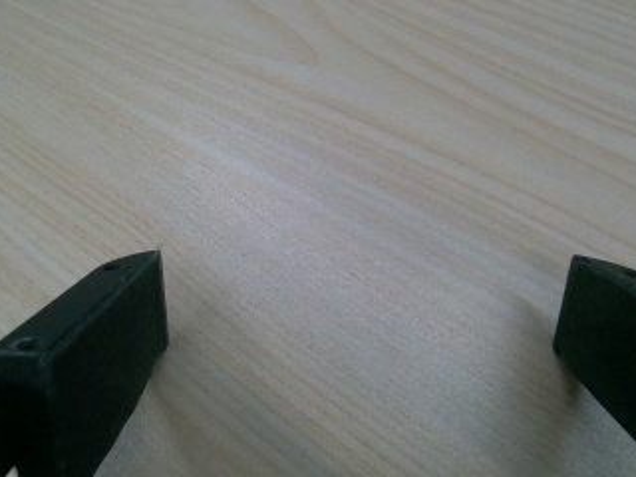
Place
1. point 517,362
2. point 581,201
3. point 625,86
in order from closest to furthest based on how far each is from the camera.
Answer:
point 517,362 → point 581,201 → point 625,86

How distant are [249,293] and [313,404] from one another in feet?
0.097

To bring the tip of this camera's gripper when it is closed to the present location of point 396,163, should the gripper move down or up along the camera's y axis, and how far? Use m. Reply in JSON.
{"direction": "up", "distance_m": 0.027}

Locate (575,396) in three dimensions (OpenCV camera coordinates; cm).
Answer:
(5.5, 3.4, 9.2)

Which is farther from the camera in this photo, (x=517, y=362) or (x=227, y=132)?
(x=227, y=132)

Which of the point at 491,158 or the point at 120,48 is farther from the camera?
the point at 120,48

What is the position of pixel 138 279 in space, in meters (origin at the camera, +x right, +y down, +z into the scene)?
(-0.030, 0.007, 0.073)

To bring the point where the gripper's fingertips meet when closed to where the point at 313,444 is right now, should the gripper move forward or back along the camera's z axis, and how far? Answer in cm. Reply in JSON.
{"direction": "back", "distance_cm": 2.4}

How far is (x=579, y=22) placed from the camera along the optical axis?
0.151 m

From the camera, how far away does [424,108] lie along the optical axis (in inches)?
5.20

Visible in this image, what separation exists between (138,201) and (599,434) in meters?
0.121

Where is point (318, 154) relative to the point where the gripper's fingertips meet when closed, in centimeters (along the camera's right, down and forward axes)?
(-0.8, -3.1, 1.1)

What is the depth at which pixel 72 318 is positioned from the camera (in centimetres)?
6.0

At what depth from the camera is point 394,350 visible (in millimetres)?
97

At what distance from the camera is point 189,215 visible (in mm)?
114

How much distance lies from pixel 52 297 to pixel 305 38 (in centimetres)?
11.1

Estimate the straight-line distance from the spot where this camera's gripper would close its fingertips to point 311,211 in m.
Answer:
0.017

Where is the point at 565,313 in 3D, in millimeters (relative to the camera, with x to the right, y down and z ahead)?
(46, 14, 81)

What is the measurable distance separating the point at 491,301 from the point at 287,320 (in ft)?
0.159

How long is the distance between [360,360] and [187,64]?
110mm

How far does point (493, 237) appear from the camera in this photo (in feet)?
0.362

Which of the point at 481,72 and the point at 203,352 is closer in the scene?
the point at 203,352

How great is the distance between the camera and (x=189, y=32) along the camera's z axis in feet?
0.490

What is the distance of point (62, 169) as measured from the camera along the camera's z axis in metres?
0.122

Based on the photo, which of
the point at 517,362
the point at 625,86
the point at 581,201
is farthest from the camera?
the point at 625,86

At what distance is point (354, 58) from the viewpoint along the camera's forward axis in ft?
0.469

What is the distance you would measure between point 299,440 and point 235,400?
0.016 metres
